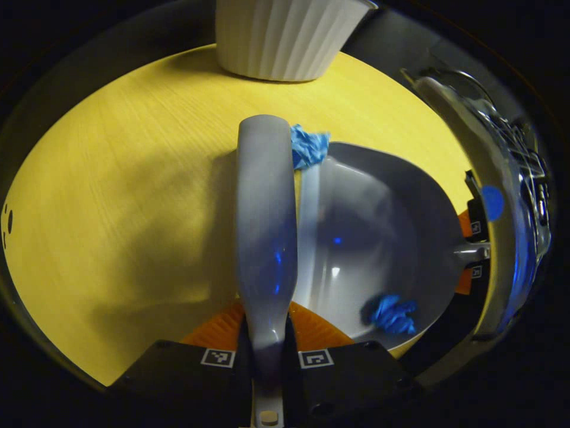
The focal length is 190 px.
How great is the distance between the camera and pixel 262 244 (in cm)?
9.3

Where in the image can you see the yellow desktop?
[127,195]

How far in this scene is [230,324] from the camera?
9.5cm

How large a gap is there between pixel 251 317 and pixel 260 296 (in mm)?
16

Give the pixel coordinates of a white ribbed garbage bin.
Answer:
[283, 36]

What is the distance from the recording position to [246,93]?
0.181m

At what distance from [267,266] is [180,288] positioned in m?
0.097

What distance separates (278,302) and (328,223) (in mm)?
100

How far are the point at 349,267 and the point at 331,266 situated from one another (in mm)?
20

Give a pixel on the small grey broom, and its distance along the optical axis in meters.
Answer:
[264, 220], 0.096 meters

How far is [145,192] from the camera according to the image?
13.7cm

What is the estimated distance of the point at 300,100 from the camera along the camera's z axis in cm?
19.5

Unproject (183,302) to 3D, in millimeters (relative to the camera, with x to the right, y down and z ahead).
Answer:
(-85, 87, 129)

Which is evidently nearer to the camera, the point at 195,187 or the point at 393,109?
the point at 195,187

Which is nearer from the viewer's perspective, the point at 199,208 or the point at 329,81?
the point at 199,208

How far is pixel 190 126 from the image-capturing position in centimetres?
15.7

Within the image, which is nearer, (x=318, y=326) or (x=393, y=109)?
(x=318, y=326)

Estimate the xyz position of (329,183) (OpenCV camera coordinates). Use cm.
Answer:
(4.4, -3.4, 18.0)

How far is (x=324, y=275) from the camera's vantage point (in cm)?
16.4

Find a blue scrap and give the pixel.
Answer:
(392, 314)

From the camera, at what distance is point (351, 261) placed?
17.3 centimetres
